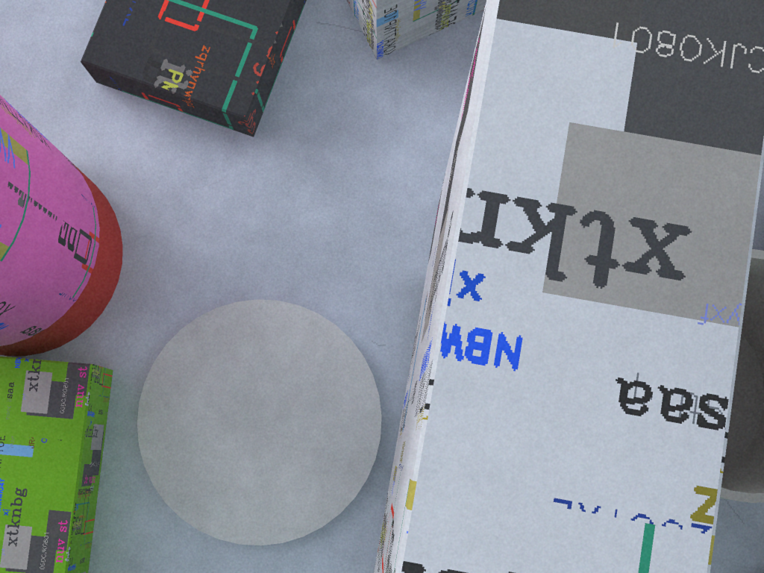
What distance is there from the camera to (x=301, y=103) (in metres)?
0.479

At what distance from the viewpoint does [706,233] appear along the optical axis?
0.195 m

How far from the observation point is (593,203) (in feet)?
0.642

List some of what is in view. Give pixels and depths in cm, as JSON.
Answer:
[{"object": "coaster", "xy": [259, 422], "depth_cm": 45.4}]

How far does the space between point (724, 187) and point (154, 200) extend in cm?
32.1

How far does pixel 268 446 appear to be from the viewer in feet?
1.485

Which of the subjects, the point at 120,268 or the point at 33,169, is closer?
the point at 33,169

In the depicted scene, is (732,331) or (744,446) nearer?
(732,331)

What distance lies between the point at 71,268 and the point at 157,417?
3.28 inches

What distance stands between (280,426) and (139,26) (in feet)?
0.585

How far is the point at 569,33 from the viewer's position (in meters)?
0.201

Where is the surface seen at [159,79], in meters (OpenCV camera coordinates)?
(-0.093, -0.087, 0.452)

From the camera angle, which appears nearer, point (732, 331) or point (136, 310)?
point (732, 331)

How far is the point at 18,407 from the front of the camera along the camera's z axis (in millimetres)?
426

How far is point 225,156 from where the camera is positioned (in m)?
0.476

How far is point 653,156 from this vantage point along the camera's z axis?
0.197 metres

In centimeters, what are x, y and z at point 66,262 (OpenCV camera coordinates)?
(-11.5, -0.9, 39.5)

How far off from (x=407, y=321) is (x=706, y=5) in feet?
0.907
